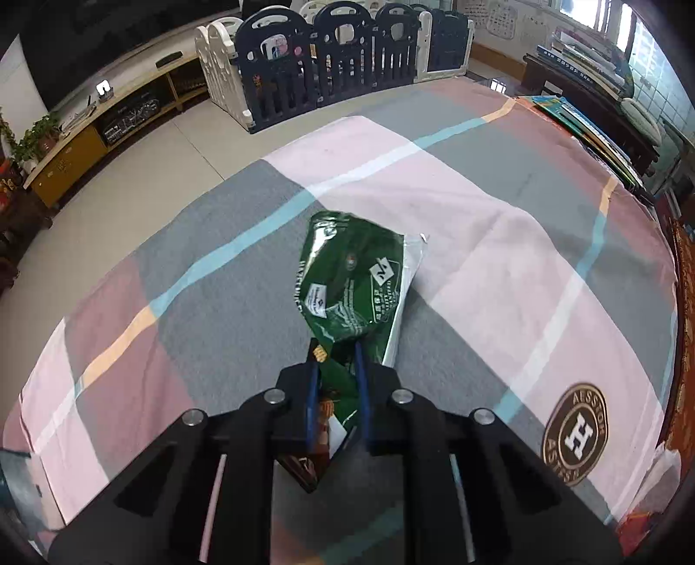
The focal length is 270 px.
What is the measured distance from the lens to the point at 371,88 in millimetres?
1262

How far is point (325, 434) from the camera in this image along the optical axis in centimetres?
10.0

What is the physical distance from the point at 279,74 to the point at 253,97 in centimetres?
15.9

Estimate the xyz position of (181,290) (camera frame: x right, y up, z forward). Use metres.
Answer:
(-0.116, -0.008, 0.175)

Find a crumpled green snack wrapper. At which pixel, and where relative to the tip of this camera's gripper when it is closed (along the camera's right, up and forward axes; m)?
(354, 287), offset (0.008, 0.031, -0.011)

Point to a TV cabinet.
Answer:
[109, 113]

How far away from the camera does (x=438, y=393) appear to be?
0.14 meters

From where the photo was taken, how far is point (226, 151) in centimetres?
107.0

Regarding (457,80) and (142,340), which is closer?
(142,340)

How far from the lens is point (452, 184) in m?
0.22

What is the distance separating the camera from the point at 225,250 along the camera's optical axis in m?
0.19

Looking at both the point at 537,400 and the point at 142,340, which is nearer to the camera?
the point at 537,400

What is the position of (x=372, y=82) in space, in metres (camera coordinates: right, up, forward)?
(0.205, 1.140, 1.235)

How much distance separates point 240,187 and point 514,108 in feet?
1.45

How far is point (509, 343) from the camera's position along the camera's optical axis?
14.8 cm

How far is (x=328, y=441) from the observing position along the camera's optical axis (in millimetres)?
100

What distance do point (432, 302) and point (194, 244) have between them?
18.5 centimetres

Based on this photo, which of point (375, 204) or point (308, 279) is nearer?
point (308, 279)
